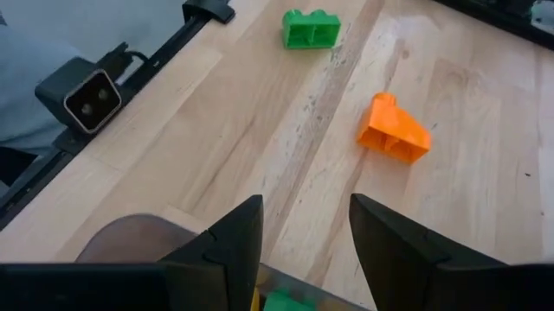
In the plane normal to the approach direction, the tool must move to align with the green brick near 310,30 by 2.6 cm to the right and 7.9 cm up.
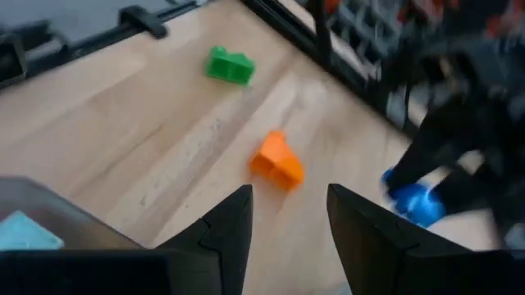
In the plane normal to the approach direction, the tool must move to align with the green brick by 5.7 cm to the left and 3.3 cm up.
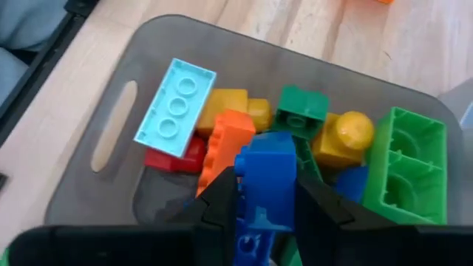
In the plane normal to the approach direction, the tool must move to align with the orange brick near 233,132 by 1.3 cm to the left and 0.8 cm up.
